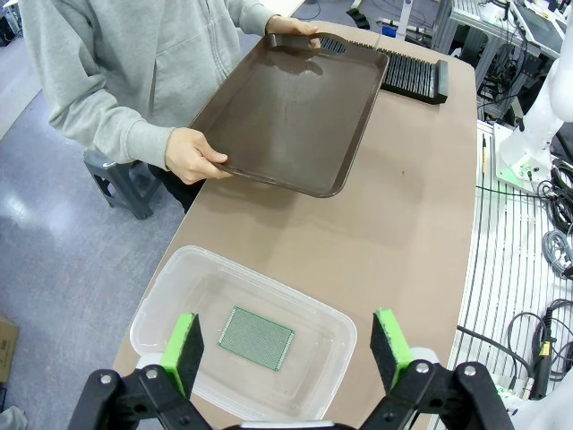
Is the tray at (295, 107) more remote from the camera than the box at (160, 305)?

Yes

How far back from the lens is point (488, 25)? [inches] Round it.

The depth is 51 in.

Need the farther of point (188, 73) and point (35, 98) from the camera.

Looks like point (35, 98).

